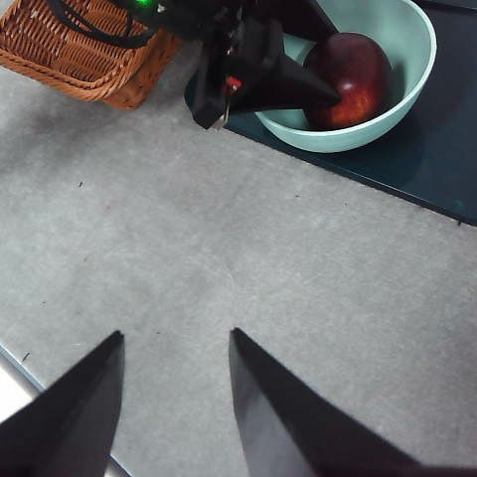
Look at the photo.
Q1. Would the centre of the photo get closer to the basket @ 31,44 if the basket @ 31,44 were nudged slightly leftward?
A1. no

Q2. Which way should the camera pan to push the basket @ 31,44 further from the centre of the view, right or left?
A2. right

Q3. Of the two sideways gaps around the teal bowl @ 396,24, is the gap to the left border the smaller one?
A3. no

